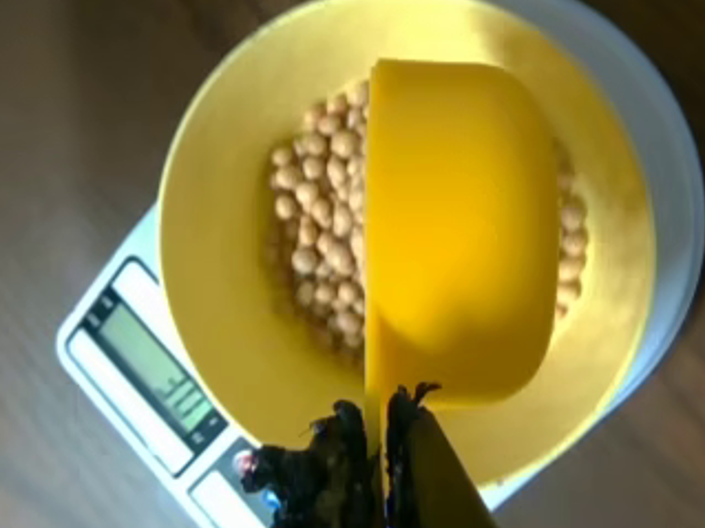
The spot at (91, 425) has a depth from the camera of 29.9 centimeters.
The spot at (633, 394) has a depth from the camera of 23.4 centimeters.
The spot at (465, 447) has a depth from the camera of 18.1 centimeters.
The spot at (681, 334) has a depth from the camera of 22.8 centimeters.
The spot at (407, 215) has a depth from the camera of 11.0 centimeters.
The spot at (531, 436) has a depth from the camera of 16.7 centimeters.
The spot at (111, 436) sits 29.6 centimeters from the camera.
